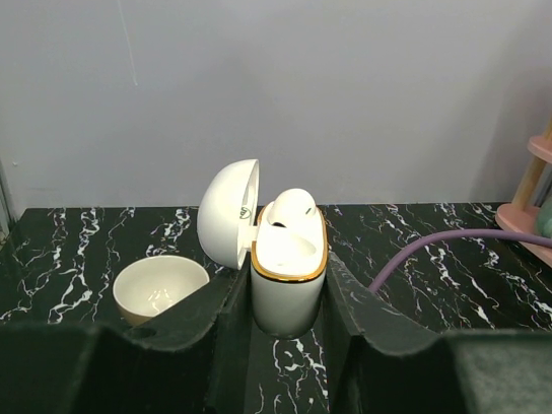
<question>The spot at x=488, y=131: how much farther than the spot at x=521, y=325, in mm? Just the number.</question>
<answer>260</answer>
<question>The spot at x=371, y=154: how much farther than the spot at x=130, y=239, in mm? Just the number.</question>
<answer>141</answer>
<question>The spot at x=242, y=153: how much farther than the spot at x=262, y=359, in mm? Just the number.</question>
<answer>268</answer>
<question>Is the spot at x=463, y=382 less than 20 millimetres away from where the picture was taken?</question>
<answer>nope</answer>
